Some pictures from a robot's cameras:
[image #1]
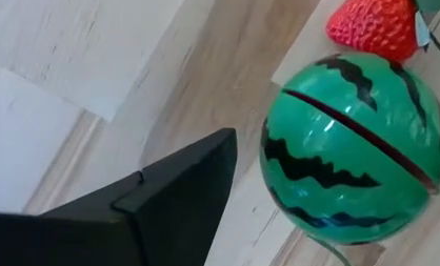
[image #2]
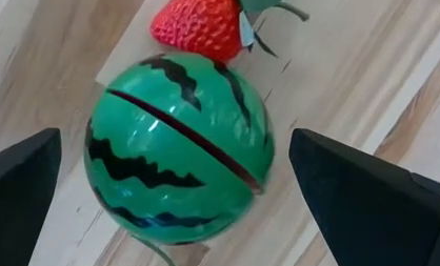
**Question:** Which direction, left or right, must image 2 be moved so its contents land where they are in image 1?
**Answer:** right

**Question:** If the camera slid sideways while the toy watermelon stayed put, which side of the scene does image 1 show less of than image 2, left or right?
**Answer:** right

